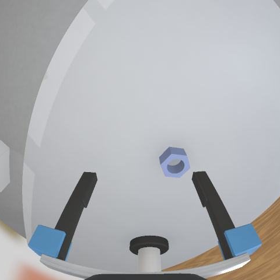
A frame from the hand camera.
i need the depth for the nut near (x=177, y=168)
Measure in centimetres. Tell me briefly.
The distance between the lens and the nut near (x=177, y=168) is 17.4 centimetres.

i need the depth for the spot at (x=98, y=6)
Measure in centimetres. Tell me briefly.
The distance between the lens and the spot at (x=98, y=6) is 10.4 centimetres.

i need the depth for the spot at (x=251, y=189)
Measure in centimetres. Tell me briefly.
The distance between the lens and the spot at (x=251, y=189) is 20.3 centimetres.

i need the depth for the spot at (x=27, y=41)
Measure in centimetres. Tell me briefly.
The distance between the lens and the spot at (x=27, y=41) is 72.9 centimetres.

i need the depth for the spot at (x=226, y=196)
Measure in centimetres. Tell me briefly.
The distance between the lens and the spot at (x=226, y=196) is 20.8 centimetres.

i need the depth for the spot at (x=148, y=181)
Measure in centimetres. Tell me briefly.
The distance between the lens and the spot at (x=148, y=181) is 19.4 centimetres.

